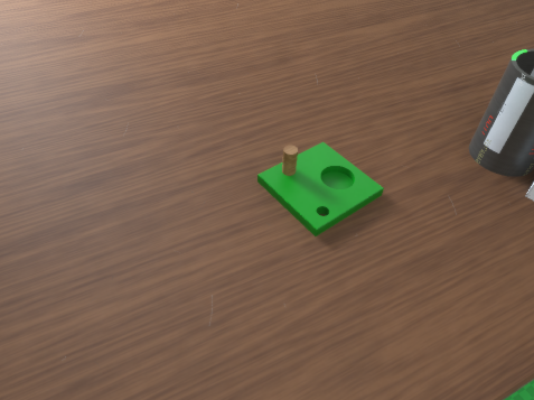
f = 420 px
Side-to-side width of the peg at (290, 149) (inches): 0.4
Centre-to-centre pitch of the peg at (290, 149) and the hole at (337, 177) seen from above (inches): 1.6
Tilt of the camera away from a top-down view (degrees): 43
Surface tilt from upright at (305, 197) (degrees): 90
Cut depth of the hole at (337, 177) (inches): 0.3
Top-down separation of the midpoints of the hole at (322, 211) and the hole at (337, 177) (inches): 1.6
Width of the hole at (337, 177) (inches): 1.1
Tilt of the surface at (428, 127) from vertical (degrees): 90
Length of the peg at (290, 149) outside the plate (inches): 0.9
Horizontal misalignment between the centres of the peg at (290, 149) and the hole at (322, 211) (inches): 2.0
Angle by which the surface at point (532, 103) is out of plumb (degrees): 0
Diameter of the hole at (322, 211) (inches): 0.4
